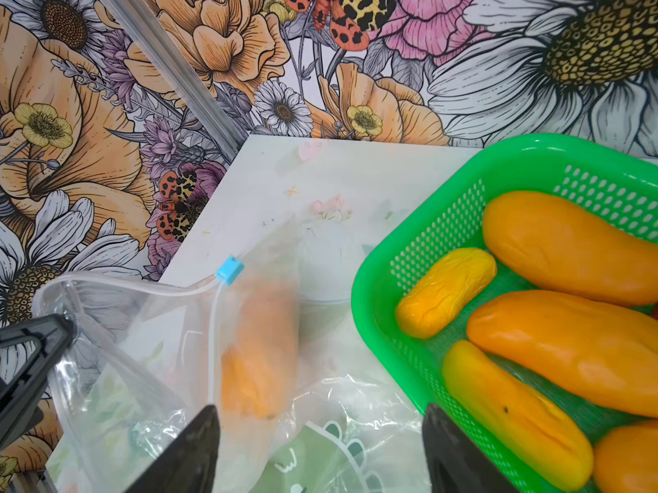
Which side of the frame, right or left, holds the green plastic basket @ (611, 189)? right
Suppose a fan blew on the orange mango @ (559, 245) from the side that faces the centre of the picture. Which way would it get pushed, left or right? right
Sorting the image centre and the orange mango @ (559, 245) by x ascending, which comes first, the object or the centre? the centre
